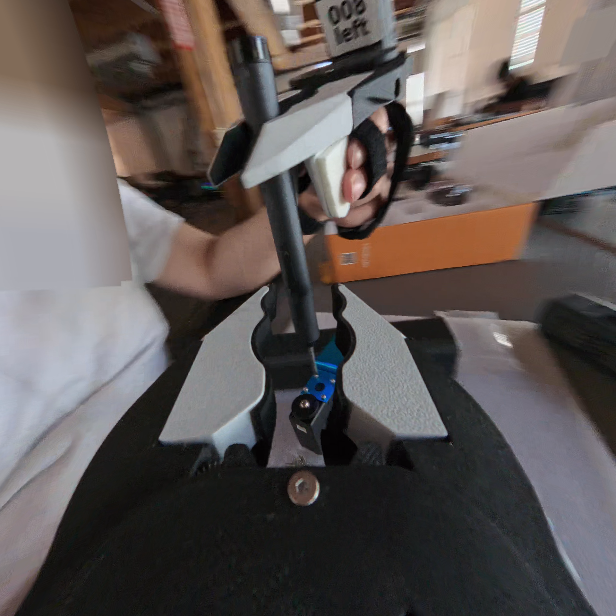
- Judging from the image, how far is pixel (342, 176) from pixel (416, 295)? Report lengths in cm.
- Roughly 26.6 cm
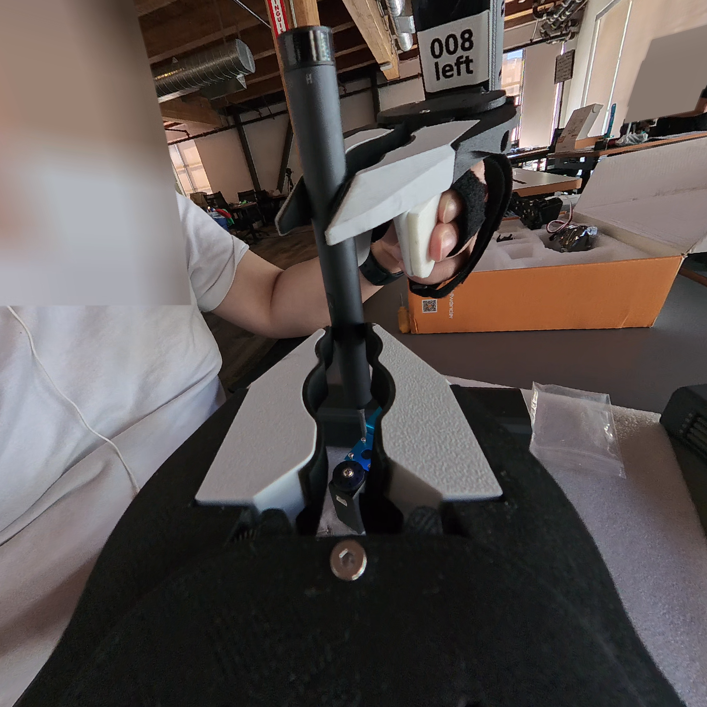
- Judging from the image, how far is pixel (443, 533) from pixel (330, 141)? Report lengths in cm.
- Roughly 11.9 cm
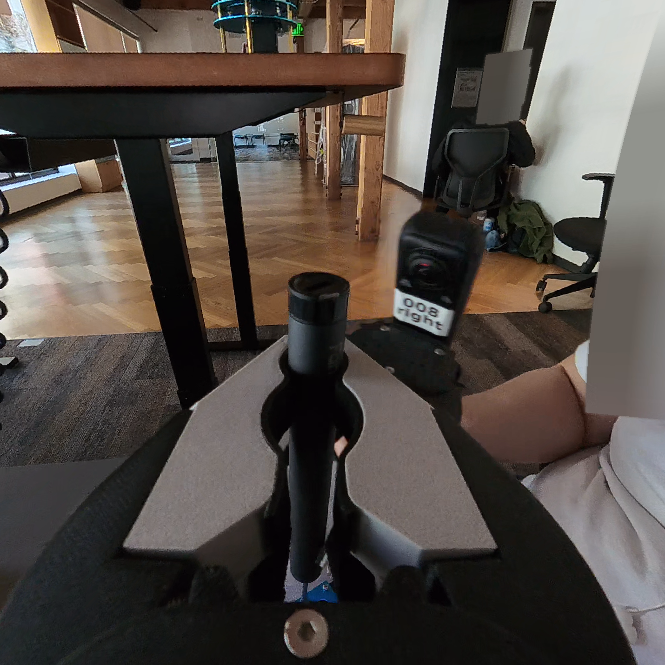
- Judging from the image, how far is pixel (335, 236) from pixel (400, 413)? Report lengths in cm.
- Roughly 394.0 cm
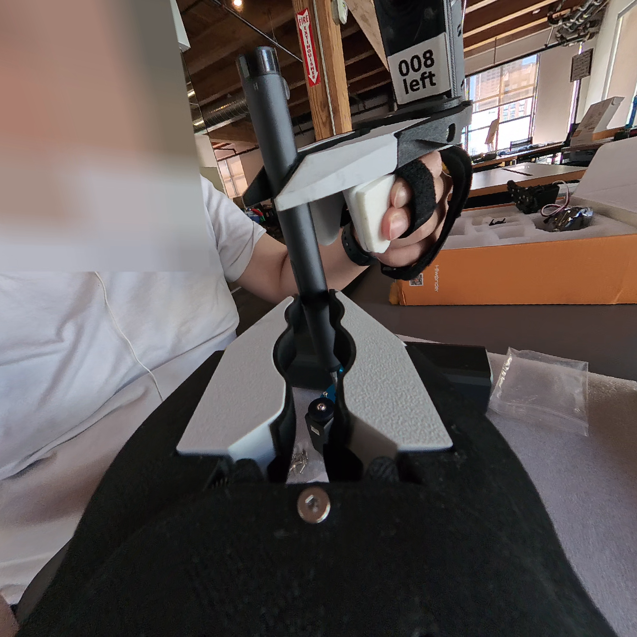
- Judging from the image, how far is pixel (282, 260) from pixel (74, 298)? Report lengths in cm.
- Roughly 27.1 cm
